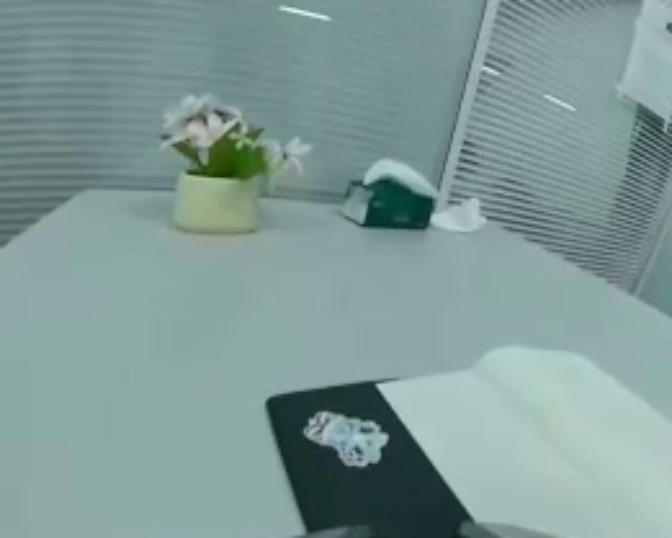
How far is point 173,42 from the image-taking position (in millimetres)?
690

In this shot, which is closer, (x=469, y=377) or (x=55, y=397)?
(x=55, y=397)

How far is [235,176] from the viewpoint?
21.18 inches

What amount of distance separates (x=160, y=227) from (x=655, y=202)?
1.566m

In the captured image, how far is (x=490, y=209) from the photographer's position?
3.270 ft

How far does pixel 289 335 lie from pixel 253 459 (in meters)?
0.133

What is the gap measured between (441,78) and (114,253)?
29.79 inches

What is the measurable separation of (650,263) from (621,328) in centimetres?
122.1

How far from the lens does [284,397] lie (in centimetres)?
23.7

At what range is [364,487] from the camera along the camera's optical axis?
17.3cm

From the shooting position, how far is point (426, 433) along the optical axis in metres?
0.214

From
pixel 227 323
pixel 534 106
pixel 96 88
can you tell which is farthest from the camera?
pixel 534 106

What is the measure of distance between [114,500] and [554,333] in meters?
0.418

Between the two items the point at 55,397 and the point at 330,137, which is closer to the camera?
the point at 55,397

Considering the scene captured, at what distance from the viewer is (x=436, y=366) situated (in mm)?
293

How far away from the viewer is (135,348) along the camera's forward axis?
10.64 inches

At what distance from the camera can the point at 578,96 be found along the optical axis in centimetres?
92.8

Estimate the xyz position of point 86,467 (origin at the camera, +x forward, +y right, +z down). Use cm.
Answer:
(17.0, -13.1, 9.5)

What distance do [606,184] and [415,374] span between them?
3.894 feet

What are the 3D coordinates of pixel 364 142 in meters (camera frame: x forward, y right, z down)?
(0.858, 0.058, -0.281)

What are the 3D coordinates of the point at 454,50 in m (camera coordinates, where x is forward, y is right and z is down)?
(0.821, 0.252, -0.510)

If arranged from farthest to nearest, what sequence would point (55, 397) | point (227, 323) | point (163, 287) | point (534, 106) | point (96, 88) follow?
1. point (534, 106)
2. point (96, 88)
3. point (163, 287)
4. point (227, 323)
5. point (55, 397)

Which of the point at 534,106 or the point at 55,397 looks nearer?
the point at 55,397
